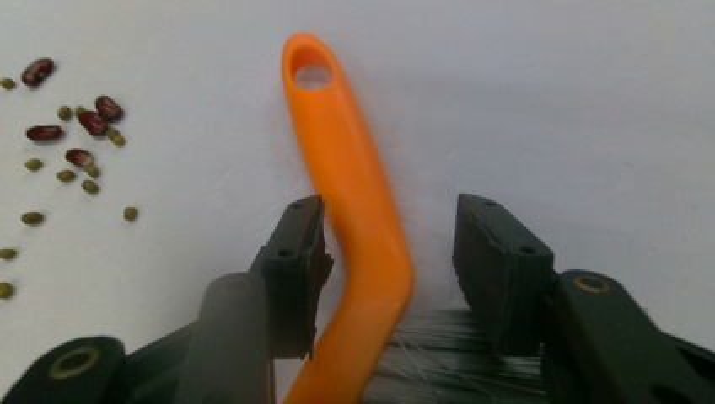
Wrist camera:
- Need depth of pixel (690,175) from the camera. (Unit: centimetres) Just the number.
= 12.3
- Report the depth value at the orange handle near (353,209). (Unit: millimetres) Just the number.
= 96
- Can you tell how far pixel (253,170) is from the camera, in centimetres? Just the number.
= 13.6
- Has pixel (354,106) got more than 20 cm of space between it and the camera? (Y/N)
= N
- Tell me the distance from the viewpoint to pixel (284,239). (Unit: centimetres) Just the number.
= 7.5
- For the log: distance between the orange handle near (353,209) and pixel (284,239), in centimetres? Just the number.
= 2.5
